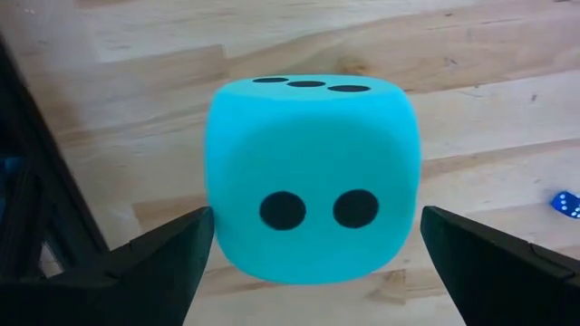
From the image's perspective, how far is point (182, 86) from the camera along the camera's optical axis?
0.162 meters

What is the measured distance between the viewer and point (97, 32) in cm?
14.9

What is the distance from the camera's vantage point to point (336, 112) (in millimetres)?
87

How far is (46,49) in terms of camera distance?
0.497 ft

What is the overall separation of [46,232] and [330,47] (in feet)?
0.647

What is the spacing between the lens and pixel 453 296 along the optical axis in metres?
0.089

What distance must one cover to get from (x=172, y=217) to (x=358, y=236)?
0.462ft

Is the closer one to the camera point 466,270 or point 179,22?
point 466,270

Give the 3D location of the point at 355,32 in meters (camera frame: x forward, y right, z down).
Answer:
(0.154, 0.033, -0.070)

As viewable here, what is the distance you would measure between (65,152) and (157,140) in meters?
0.056

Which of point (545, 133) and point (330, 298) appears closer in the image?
point (545, 133)

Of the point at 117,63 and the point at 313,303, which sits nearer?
the point at 117,63

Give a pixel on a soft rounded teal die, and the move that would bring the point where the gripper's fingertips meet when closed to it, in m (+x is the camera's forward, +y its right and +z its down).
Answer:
(312, 177), offset (-0.017, -0.004, -0.015)

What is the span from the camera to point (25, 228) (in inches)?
6.03

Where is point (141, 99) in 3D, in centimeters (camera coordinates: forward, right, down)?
(16.4, -8.5, -3.7)

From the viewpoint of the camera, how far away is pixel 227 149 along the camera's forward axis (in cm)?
9.4

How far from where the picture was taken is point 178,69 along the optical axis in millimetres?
158
